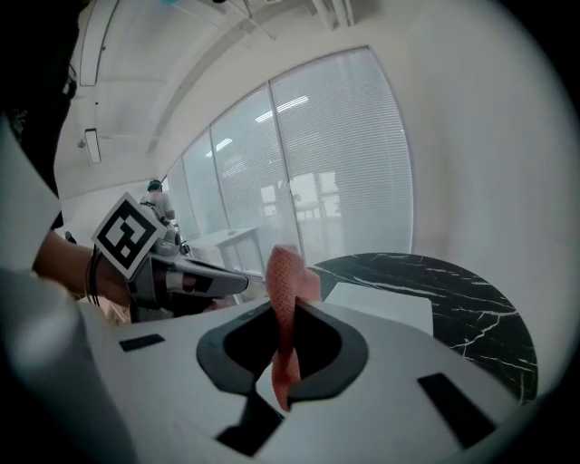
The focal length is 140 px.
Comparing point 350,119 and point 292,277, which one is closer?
point 292,277

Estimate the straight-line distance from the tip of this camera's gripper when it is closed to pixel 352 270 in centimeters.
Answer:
48.2

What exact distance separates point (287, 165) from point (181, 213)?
295.4 cm

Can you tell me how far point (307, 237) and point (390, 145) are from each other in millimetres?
1132

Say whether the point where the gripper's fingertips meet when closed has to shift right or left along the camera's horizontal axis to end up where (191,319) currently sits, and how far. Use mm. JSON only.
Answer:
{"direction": "left", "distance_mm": 46}

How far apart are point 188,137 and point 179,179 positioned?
3.354 feet

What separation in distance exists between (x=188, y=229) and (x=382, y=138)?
145.89 inches

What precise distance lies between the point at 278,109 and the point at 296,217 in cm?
117.1

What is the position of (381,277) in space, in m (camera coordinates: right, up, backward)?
(0.321, -0.165, -0.414)

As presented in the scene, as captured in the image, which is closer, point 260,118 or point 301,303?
point 301,303

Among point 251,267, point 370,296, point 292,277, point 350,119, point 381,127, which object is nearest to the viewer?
point 292,277

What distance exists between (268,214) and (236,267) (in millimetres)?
1226

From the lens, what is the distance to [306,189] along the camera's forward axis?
1276mm

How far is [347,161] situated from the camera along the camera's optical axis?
3.388 ft

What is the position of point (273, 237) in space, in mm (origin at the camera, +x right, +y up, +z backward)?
(-197, -86, -1625)

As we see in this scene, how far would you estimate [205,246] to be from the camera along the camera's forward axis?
4.251 feet

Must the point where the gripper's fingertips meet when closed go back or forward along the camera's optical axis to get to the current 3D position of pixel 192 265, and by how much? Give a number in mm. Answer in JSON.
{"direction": "forward", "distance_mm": 32}

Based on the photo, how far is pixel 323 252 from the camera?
1.384 meters

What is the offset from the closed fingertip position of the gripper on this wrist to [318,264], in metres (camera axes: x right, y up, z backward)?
(0.139, -0.100, -0.499)

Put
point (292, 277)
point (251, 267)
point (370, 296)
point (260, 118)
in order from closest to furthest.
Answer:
point (292, 277) → point (370, 296) → point (260, 118) → point (251, 267)

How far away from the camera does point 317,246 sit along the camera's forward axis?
1.402 m

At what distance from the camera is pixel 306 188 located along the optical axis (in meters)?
1.271

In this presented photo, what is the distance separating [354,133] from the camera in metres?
0.928

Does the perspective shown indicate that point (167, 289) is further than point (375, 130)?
No

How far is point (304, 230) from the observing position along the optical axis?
1.422 meters

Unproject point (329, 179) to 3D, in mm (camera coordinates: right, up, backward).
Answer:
(355, 455, -1151)

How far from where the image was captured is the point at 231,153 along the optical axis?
156.1cm
